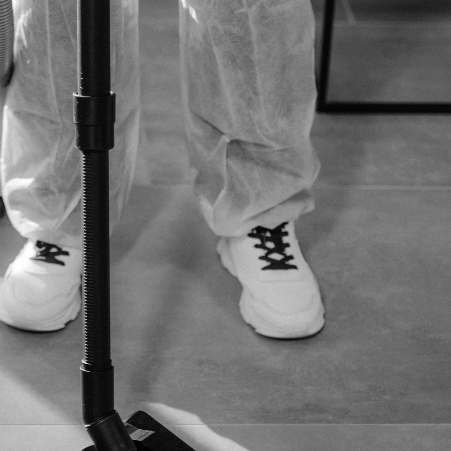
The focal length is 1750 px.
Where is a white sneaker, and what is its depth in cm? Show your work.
Position in the image: (274, 282)
Edges: (247, 235), (305, 336)
Apparent size = √((305 - 247)² + (336 - 235)²) = 116 px
True size ≈ 16.5 cm
Distance from the camera = focal length · true size / apparent size = 1750 · 16.5 / 116 = 248.9 cm
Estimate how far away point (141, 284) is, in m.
2.554
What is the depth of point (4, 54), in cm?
241.1
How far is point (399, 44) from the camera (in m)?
3.243
